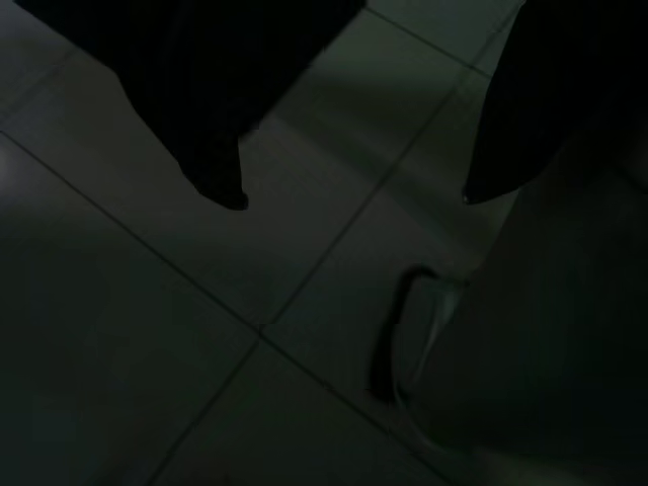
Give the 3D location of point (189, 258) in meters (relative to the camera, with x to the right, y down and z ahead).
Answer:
(-0.181, 0.011, 0.543)

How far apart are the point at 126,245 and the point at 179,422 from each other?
0.243 metres

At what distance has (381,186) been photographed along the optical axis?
0.573 metres

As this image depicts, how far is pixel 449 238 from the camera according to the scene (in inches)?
21.98

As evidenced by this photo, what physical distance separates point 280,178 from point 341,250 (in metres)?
0.134

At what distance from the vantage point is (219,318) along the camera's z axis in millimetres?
525

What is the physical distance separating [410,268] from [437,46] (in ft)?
1.211

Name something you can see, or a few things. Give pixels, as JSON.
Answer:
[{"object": "pale plug block", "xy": [425, 325]}]

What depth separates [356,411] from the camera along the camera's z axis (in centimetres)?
50.2

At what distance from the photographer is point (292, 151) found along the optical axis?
58.2 centimetres

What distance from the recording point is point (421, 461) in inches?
19.30

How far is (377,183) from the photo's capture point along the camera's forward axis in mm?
574

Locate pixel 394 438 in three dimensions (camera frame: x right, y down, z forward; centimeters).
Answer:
(8.7, 23.2, 49.5)

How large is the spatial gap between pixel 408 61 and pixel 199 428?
1.987ft

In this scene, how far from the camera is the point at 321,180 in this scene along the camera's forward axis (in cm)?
57.4
